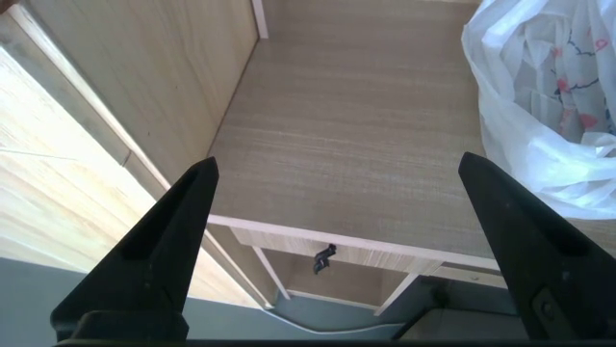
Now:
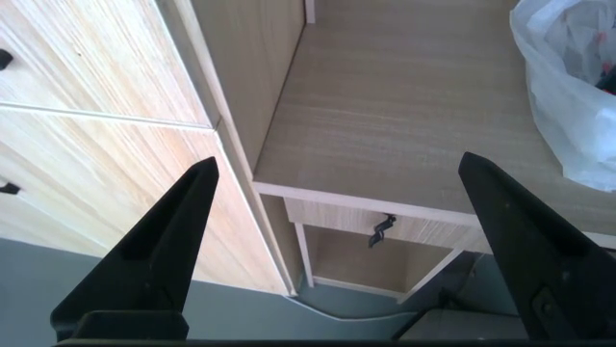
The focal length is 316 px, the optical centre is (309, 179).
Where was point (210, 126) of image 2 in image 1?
[116, 163]
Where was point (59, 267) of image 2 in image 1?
[33, 280]
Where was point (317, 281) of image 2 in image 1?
[292, 294]
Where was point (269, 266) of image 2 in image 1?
[233, 284]
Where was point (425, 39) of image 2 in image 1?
[380, 54]
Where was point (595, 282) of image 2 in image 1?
on the gripper
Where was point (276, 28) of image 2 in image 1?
[211, 49]
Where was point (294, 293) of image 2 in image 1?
[269, 306]
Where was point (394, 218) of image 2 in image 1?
[334, 247]
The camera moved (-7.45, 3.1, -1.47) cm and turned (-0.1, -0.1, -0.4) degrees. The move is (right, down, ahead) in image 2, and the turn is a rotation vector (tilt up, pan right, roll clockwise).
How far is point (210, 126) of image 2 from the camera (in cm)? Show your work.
Match in image 1: (116, 163)
Lens distortion: small
Corrected for the turn = (116, 163) rotated by (0.1, 0.1, 0.4) degrees = (117, 161)
Shift in x = 117 − 210 = -93 px
Pixels from centre = 117 − 309 = -192 px
Depth = (focal length × move right − pixels from centre × move ahead) / shift = (316 × (-7.45) − (-192) × (-1.47)) / (-93) = (-2354.2 − 282.24) / (-93) = -2636.44 / (-93) = 28.3 cm
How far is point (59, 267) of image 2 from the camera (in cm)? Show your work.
Match in image 1: (33, 280)
Lens distortion: small
Corrected for the turn = (33, 280) rotated by (0.1, 0.1, 0.4) degrees = (33, 277)
Shift in x = 33 − 59 = -26 px
Pixels from centre = 33 − 309 = -276 px
Depth = (focal length × move right − pixels from centre × move ahead) / shift = (316 × (-7.45) − (-276) × (-1.47)) / (-26) = (-2354.2 − 405.72) / (-26) = -2759.92 / (-26) = 106.2 cm
